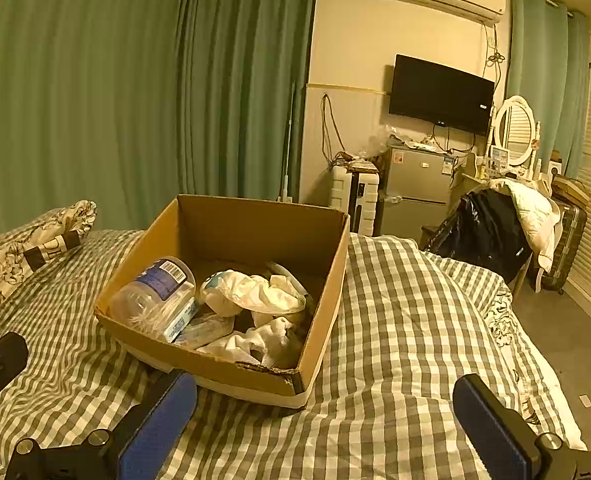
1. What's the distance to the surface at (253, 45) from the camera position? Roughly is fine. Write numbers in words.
seventy-one inches
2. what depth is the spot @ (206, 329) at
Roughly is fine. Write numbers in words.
twelve inches
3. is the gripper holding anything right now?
No, the gripper is open with nothing held between its fingers.
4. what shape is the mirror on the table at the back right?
The mirror is oval.
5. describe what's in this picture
A bedroom with an open cardboard box of plastic and crumpled white items on a checked bedspread, with green curtains, a wall-mounted TV, a small fridge and a suitcase behind, and gripper fingers at the bottom edge.
